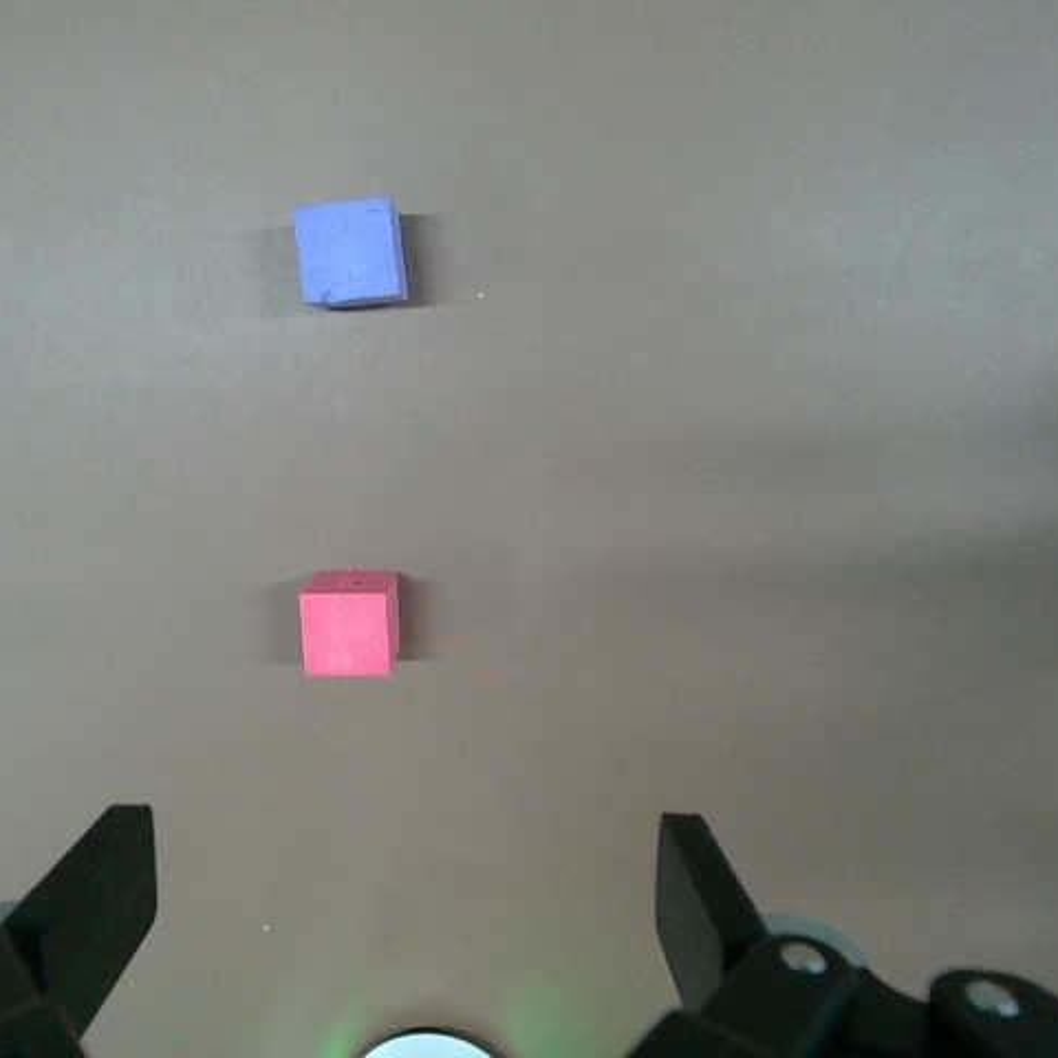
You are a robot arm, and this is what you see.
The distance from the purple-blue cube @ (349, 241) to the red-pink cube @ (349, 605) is 9.3 in.
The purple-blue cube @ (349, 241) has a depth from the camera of 20.9 in.
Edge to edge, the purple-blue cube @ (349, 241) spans 2.5 in.
